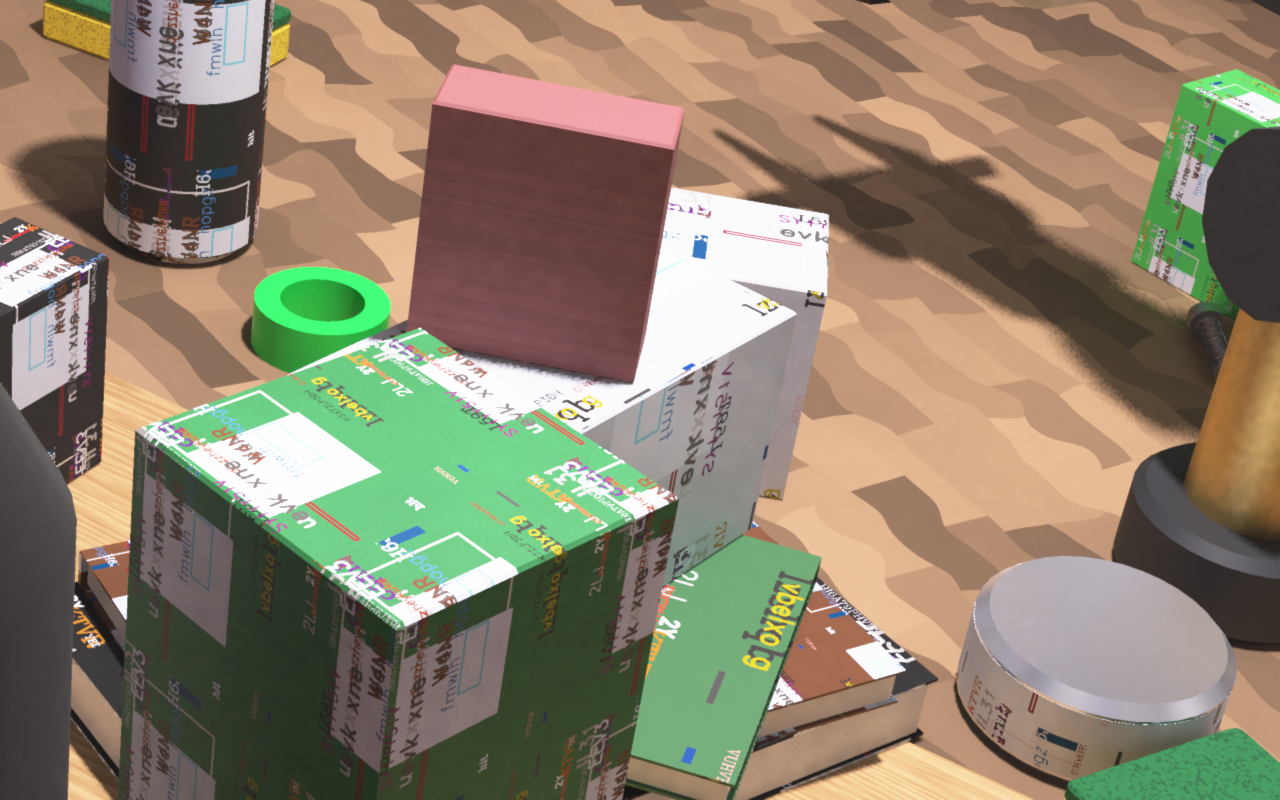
Between the point at (1051,146) and the bolt at (1209,332), which is at greater depth?
The point at (1051,146) lies farther out.
If you measured from the camera, would the point at (977,45) or the point at (850,619) be closer?
The point at (850,619), I think.
How far is the can at (1091,665) from the box at (542,221)?
That's roughly 0.235 meters.
What's farther from the viewpoint: the box at (542,221) or the point at (54,7)?
The point at (54,7) is more distant.
distance from the bolt at (1209,332) to the point at (417,648)?
Best guess: 0.642 meters.
Give the depth of the can at (1091,665) relative to the camera.
Estimated at 0.745 meters.
Compute the depth of the point at (417,648) in camera coordinates.
0.427 meters or so.
